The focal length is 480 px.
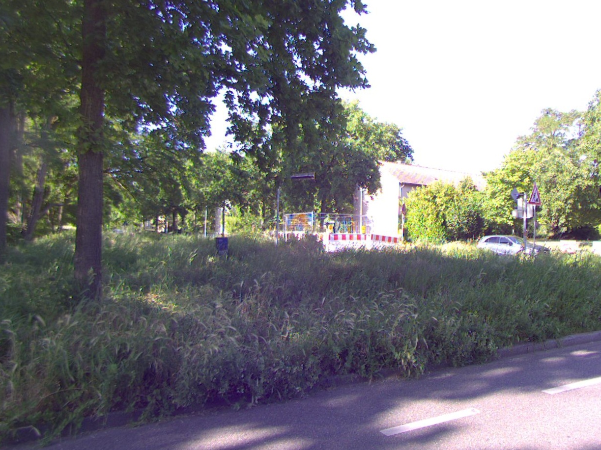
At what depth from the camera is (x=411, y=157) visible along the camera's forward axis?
78367 mm

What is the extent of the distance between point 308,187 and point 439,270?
80.9 ft

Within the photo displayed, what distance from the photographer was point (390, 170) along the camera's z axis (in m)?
58.4

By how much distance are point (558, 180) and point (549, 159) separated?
6.00 ft

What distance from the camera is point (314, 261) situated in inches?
382

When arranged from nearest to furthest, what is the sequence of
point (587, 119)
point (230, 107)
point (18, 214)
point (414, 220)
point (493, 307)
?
point (493, 307), point (230, 107), point (18, 214), point (587, 119), point (414, 220)

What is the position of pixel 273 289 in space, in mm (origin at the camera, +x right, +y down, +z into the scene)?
(-352, 841, 6592)

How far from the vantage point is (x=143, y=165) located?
32.7 meters

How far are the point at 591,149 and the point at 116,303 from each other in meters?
33.0

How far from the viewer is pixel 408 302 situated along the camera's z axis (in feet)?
23.2

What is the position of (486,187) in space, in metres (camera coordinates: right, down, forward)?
(16.08, -3.14, 40.51)

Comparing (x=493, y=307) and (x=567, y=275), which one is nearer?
(x=493, y=307)

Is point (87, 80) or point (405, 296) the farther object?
point (405, 296)

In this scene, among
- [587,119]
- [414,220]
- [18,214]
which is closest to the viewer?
[18,214]

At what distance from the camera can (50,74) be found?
5622 mm

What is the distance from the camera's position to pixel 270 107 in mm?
7257

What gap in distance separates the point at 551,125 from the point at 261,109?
51918 mm

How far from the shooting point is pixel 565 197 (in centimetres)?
3014

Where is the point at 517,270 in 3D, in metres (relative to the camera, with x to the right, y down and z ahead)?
(3.76, 0.76, 8.07)

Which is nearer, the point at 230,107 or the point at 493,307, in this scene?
the point at 493,307

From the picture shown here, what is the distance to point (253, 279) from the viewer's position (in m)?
7.01

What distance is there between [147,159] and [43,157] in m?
11.8

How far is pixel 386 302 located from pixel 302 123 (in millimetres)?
2944
